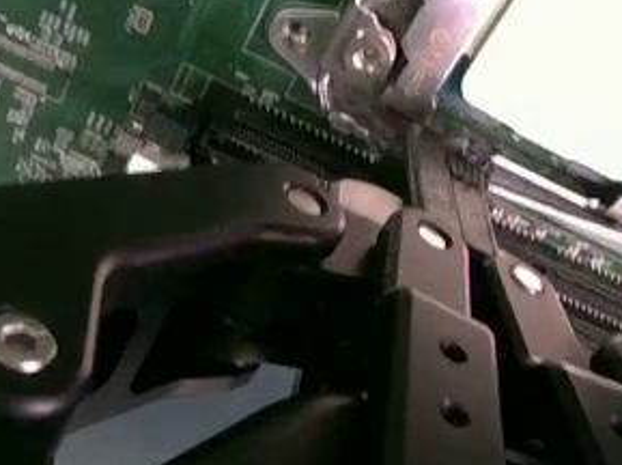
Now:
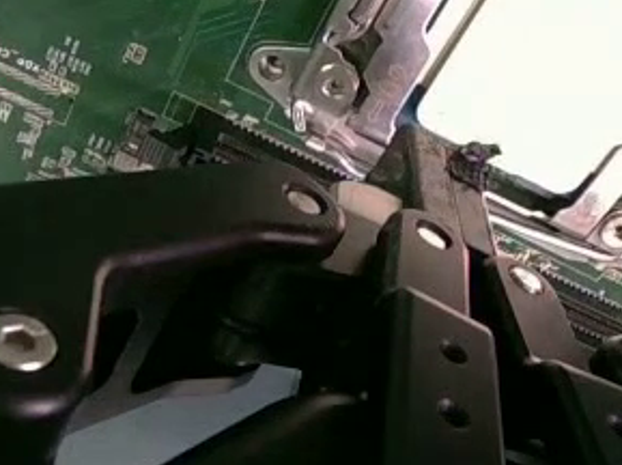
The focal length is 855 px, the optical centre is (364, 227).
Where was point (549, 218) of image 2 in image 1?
[606, 208]
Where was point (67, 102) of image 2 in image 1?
[63, 76]
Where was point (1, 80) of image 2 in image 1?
out of view
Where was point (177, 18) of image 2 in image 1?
out of view
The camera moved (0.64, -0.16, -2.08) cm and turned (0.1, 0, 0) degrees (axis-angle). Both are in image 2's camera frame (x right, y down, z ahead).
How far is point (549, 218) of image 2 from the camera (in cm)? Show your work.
Same point in image 1: (606, 208)
Lens distortion: small
Without the rotation = (606, 208) rotated by (-0.1, 0, 0) degrees = (606, 209)
Disparity in x = 606 - 549 = 57 px
Pixels from centre = 606 - 364 = 242 px
Depth = (focal length * move right - pixels from centre * move ahead) / disparity = (855 * 0.64 - 242 * (-2.08)) / 57 = (547.2 - (-503.36)) / 57 = 1050.56 / 57 = 18.4 cm
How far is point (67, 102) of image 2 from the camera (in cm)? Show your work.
Same point in image 1: (63, 76)
Lens distortion: small
Without the rotation = (63, 76) rotated by (-0.1, 0, 0) degrees = (63, 78)
Disparity in y = 78 - 102 = -24 px
Pixels from centre = 78 - 227 = -149 px
Depth = (focal length * move down - pixels from centre * move ahead) / disparity = (855 * (-0.16) - (-149) * (-2.08)) / (-24) = (-136.8 - 309.92) / (-24) = -446.72 / (-24) = 18.6 cm
